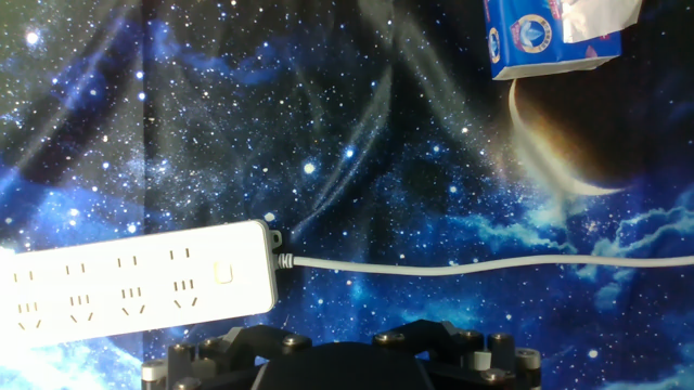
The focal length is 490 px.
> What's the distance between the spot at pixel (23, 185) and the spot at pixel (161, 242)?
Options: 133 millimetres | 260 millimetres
133 millimetres
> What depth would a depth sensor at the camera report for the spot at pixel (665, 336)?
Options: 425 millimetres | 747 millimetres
425 millimetres
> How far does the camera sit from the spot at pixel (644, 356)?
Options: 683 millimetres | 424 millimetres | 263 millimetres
424 millimetres
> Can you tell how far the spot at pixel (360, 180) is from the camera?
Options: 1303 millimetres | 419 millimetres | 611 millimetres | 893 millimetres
419 millimetres
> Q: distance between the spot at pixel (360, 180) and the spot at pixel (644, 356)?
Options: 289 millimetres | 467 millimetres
289 millimetres
